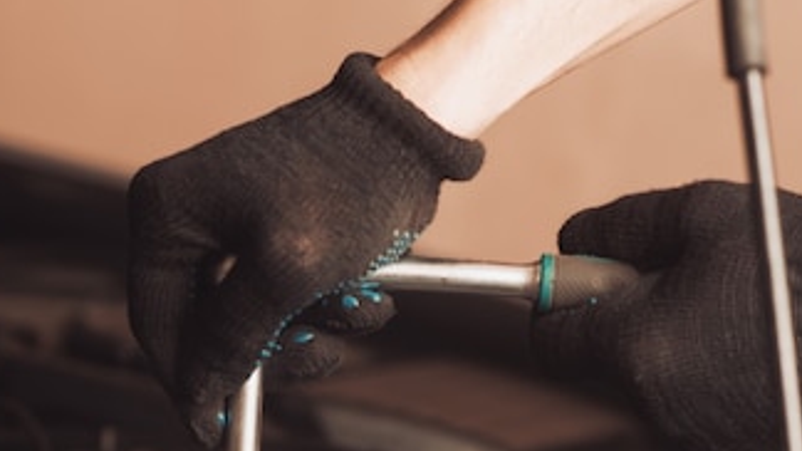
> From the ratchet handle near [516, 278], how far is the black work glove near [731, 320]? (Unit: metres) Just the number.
0.10
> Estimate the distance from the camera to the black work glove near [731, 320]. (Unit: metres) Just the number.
1.34
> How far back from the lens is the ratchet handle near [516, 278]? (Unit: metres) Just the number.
1.33
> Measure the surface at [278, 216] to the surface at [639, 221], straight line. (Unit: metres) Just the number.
0.20
